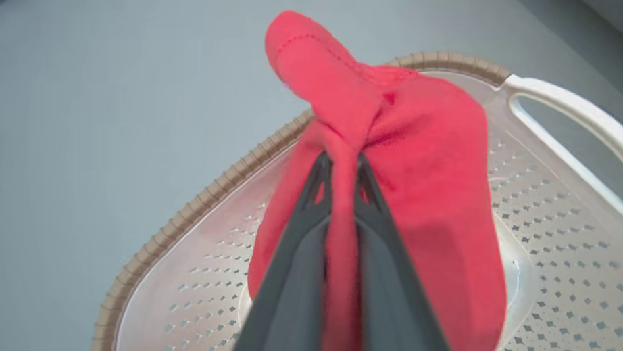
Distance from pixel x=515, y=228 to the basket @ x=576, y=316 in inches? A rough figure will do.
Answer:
3
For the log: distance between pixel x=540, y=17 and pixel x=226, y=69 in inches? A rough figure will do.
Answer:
15
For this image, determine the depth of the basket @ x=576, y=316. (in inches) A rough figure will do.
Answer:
9
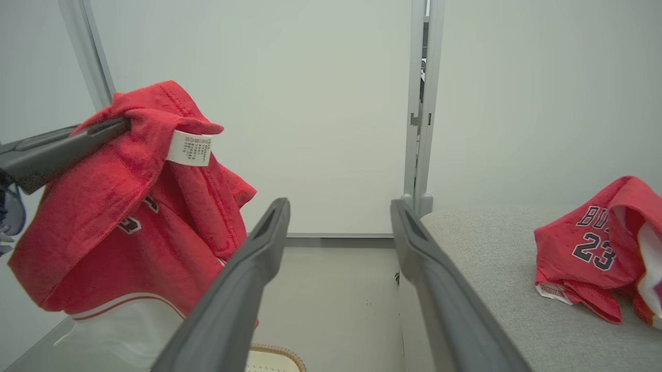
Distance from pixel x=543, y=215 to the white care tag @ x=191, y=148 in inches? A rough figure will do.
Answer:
22
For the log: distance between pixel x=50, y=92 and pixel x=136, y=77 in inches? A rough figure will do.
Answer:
9
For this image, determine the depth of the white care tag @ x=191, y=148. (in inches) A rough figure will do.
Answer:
8
